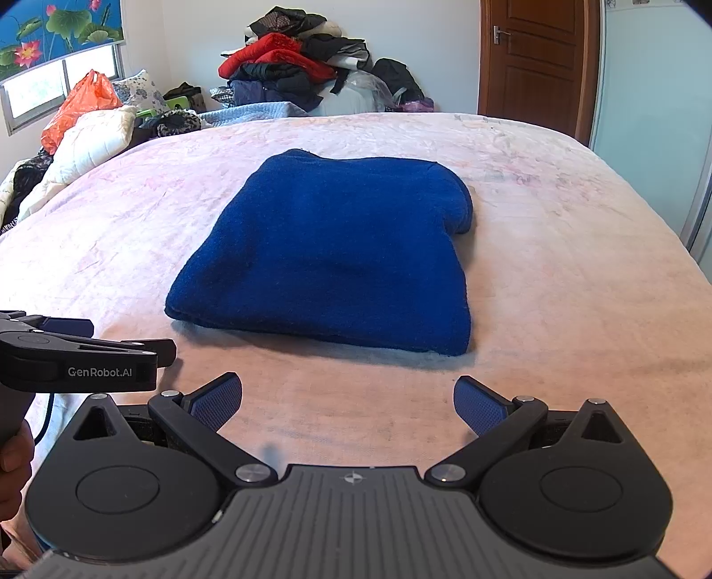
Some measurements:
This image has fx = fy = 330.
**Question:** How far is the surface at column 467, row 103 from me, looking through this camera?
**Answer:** 195.0 centimeters

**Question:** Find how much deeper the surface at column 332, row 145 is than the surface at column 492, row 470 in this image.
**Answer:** 46.5 centimeters

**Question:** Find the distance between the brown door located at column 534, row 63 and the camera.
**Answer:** 157.1 centimeters

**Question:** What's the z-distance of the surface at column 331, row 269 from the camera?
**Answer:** 22.4 centimeters

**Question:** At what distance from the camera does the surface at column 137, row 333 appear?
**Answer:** 22.2 centimeters

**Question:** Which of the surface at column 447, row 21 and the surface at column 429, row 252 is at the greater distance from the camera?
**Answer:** the surface at column 447, row 21

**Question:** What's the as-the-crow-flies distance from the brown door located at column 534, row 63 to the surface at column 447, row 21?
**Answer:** 65.9 centimeters

